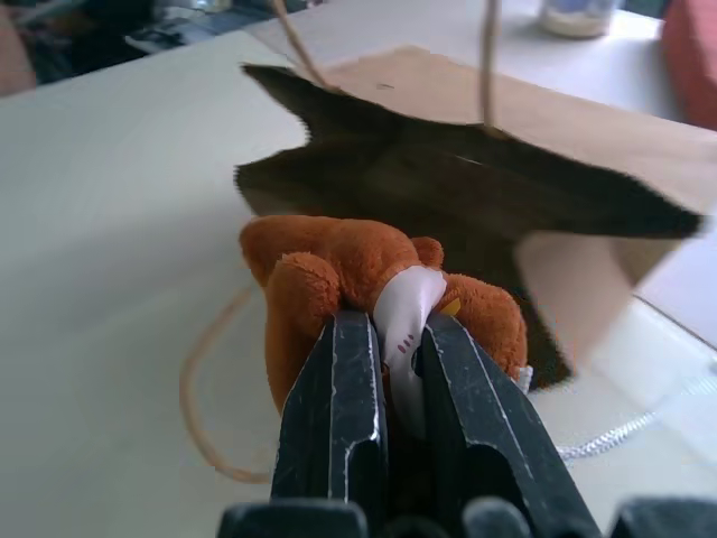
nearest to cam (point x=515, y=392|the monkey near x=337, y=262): point x=515, y=392
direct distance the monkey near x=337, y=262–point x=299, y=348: 20 millimetres
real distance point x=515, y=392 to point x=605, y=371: 187 millimetres
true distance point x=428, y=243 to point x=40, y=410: 224 millimetres
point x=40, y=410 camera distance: 223 millimetres
